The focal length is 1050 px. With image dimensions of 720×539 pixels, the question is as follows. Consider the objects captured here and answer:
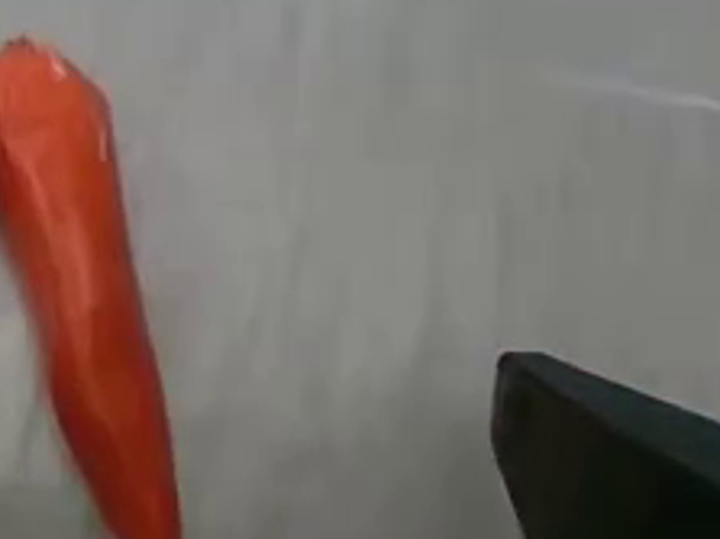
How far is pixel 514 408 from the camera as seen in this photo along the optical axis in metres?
0.109

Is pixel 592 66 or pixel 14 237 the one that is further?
pixel 592 66

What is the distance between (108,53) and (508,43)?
1.83 inches

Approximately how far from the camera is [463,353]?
0.113 metres

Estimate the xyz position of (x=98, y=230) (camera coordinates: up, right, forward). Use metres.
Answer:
(0.004, -0.024, 0.094)

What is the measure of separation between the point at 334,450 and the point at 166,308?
2.2 centimetres

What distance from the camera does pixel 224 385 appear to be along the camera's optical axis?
104mm

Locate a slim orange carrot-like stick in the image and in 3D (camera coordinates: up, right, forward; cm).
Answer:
[75,292], at (-0.2, -2.6, 9.3)

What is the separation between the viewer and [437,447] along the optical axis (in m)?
0.109

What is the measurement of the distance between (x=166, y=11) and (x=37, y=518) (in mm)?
56

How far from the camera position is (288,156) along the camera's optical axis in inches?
4.45

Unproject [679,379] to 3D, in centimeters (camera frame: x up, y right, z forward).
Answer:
(-1.1, 3.2, 12.0)

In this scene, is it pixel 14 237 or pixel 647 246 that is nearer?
pixel 14 237

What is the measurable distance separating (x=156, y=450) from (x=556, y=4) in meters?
0.072

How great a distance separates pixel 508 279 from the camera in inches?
4.62

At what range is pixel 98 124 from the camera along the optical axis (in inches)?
3.82

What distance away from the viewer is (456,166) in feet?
0.391
